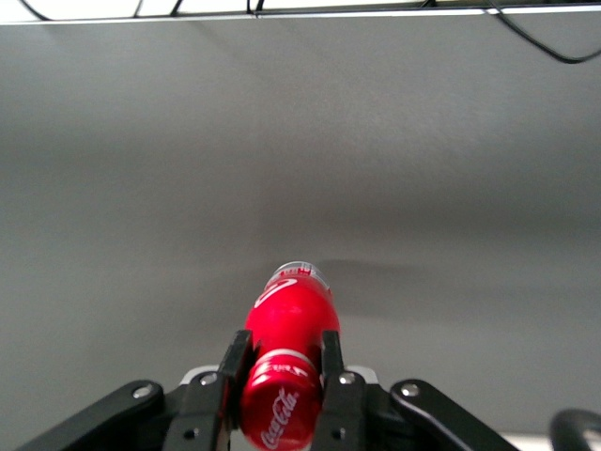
- Is the bottle near x=286, y=362 nearer the camera than point x=304, y=35, or is it the reverse?
- the bottle near x=286, y=362
- How far is point x=271, y=20 away from the bottle near x=286, y=362? Report lengths in meters.
- about 0.296 metres
- Now find how far point x=139, y=178 is from point x=217, y=134. Report lengths in meters.
- about 0.080 metres
- Can you tell how far point x=139, y=178 is from the camera? Report lengths in meters.
- about 0.321 metres
